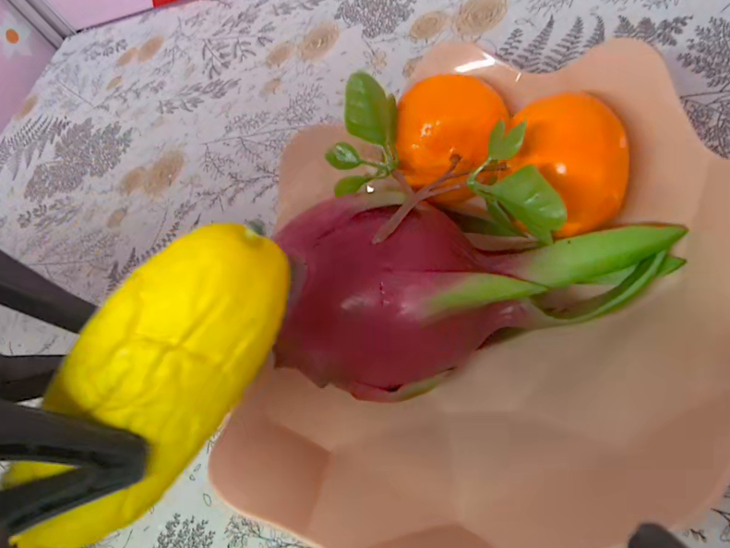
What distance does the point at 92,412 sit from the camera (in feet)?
0.596

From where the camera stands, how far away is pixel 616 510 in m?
0.217

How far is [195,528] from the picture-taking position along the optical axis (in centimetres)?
34.3

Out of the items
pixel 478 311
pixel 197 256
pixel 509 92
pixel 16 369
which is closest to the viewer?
pixel 197 256

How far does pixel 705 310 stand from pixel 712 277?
0.039 ft

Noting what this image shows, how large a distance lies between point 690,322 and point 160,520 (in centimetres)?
28.5

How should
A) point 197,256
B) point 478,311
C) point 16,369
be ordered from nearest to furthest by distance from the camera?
1. point 197,256
2. point 16,369
3. point 478,311

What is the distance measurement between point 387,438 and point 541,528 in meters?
0.085

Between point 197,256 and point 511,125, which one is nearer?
point 197,256

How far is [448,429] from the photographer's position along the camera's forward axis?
0.295 metres

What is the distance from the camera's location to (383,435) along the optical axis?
0.299 meters

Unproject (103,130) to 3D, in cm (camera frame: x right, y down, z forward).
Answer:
(-27.6, -14.1, 62.5)

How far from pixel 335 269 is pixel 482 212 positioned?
71 millimetres

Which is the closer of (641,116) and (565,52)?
(641,116)

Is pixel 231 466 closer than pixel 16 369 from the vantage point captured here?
No

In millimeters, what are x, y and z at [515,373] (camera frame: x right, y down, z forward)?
(68, 41, 295)

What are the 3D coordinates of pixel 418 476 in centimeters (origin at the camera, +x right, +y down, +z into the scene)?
(2.2, 8.0, 28.0)

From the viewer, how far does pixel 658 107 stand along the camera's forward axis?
26.9cm

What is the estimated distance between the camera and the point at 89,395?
0.180 m

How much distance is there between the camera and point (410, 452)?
0.291m

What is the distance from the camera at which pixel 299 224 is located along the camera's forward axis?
0.276 meters

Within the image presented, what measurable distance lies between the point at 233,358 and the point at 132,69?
1.911ft

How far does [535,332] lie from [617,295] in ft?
0.142
